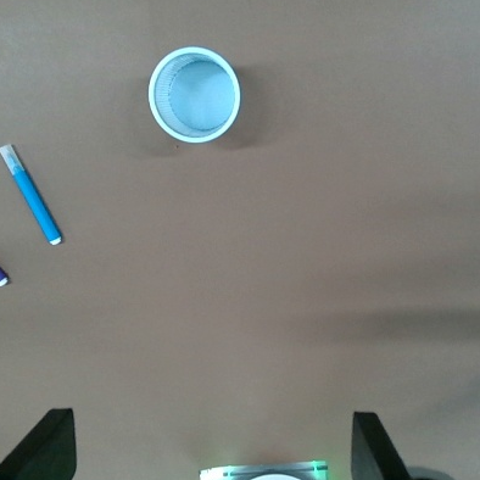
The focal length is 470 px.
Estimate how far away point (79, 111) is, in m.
0.56
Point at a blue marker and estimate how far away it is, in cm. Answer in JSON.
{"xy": [23, 182], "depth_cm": 58.0}
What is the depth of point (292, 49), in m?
0.54
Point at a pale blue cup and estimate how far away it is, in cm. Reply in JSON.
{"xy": [194, 94], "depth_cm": 55.0}
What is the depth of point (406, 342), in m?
0.65
